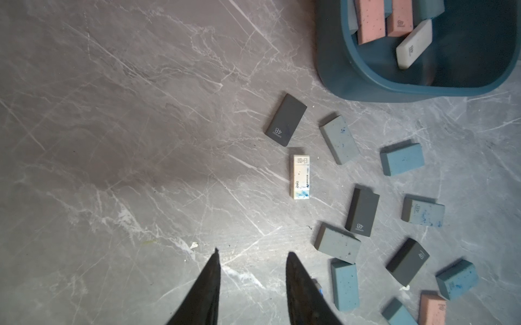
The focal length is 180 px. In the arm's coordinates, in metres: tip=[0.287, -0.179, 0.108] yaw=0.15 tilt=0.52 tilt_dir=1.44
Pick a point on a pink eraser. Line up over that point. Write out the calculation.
Pink eraser: pixel (373, 15)
Going straight down, the gripper lands at: (240, 214)
Error right in the picture ≈ 0.133 m
Error up in the picture ≈ 0.190 m
Picture right, in the arm's axes = (cos(yaw), sin(yaw)) = (cos(0.15), sin(0.15)) = (0.989, 0.149)
Picture up, in the arm's axes = (-sin(yaw), cos(yaw)) = (-0.149, 0.989)
Move = error right × picture right + error up × picture up = 0.133 × (0.989, 0.149) + 0.190 × (-0.149, 0.989) = (0.103, 0.208) m
New position = tip + move = (0.287, -0.179) + (0.103, 0.208) = (0.390, 0.029) m
Length of the move = √(0.103² + 0.208²) = 0.232 m
Lined up before moving (within 0.02 m)? 0.232 ≥ 0.02, so no
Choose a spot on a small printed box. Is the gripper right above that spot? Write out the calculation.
Small printed box: pixel (301, 159)
Going straight down, the gripper lands at: (240, 214)
Error right in the picture ≈ 0.060 m
Error up in the picture ≈ 0.053 m
Picture right, in the arm's axes = (cos(yaw), sin(yaw)) = (cos(0.15), sin(0.15)) = (0.989, 0.149)
Picture up, in the arm's axes = (-sin(yaw), cos(yaw)) = (-0.149, 0.989)
Move = error right × picture right + error up × picture up = 0.060 × (0.989, 0.149) + 0.053 × (-0.149, 0.989) = (0.051, 0.061) m
New position = tip + move = (0.287, -0.179) + (0.051, 0.061) = (0.338, -0.118) m
Length of the move = √(0.051² + 0.061²) = 0.080 m
Lined up (within 0.02 m)? 0.080 ≥ 0.02, so no
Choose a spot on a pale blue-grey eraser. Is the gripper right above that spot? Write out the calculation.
Pale blue-grey eraser: pixel (404, 159)
Going straight down, the gripper lands at: (240, 214)
Error right in the picture ≈ 0.180 m
Error up in the picture ≈ 0.053 m
Picture right, in the arm's axes = (cos(yaw), sin(yaw)) = (cos(0.15), sin(0.15)) = (0.989, 0.149)
Picture up, in the arm's axes = (-sin(yaw), cos(yaw)) = (-0.149, 0.989)
Move = error right × picture right + error up × picture up = 0.180 × (0.989, 0.149) + 0.053 × (-0.149, 0.989) = (0.170, 0.079) m
New position = tip + move = (0.287, -0.179) + (0.170, 0.079) = (0.457, -0.100) m
Length of the move = √(0.170² + 0.079²) = 0.187 m
Lined up (within 0.02 m)? 0.187 ≥ 0.02, so no
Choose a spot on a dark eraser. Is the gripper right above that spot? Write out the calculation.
Dark eraser: pixel (290, 112)
Going straight down, the gripper lands at: (240, 214)
Error right in the picture ≈ 0.049 m
Error up in the picture ≈ 0.097 m
Picture right, in the arm's axes = (cos(yaw), sin(yaw)) = (cos(0.15), sin(0.15)) = (0.989, 0.149)
Picture up, in the arm's axes = (-sin(yaw), cos(yaw)) = (-0.149, 0.989)
Move = error right × picture right + error up × picture up = 0.049 × (0.989, 0.149) + 0.097 × (-0.149, 0.989) = (0.034, 0.103) m
New position = tip + move = (0.287, -0.179) + (0.034, 0.103) = (0.321, -0.076) m
Length of the move = √(0.034² + 0.103²) = 0.108 m
Lined up (within 0.02 m)? 0.108 ≥ 0.02, so no
